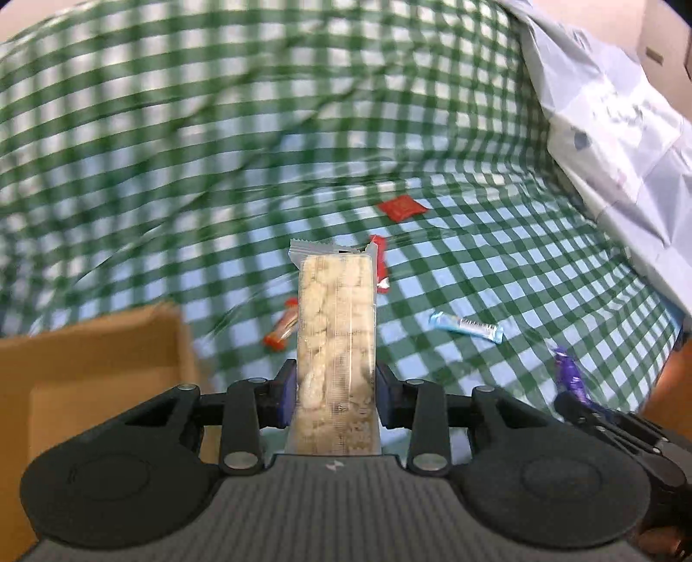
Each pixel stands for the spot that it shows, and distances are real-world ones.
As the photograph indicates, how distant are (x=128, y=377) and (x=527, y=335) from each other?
1.799 ft

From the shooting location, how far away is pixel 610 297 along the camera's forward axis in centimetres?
48.6

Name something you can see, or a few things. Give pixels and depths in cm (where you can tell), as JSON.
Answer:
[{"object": "cardboard box", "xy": [100, 359], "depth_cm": 27.7}, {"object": "small orange candy", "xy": [283, 331], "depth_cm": 39.9}, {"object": "light blue stick", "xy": [465, 327], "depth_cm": 42.3}, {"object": "red stick", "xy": [379, 264]}, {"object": "green checked cloth", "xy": [498, 268], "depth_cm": 50.5}, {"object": "red flat packet", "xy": [402, 209], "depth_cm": 56.5}]

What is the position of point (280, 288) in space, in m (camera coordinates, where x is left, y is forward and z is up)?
(0.079, 0.443, 0.000)

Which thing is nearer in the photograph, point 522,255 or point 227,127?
point 227,127

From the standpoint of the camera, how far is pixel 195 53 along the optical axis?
1.143 ft

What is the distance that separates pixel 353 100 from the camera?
1.582 ft

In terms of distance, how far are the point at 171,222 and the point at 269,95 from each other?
254 mm

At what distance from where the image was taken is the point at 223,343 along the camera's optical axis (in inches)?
15.27

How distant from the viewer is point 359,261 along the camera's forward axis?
0.163 metres

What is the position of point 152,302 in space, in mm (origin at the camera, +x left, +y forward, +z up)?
(266, 411, -19)

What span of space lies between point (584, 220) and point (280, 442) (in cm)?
79.2

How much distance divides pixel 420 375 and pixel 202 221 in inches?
15.89

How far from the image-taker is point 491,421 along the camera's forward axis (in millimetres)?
72

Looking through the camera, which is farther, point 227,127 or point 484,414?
point 227,127

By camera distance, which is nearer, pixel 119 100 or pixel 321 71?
pixel 119 100

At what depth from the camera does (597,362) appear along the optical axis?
0.395 m

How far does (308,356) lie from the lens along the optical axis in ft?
0.473
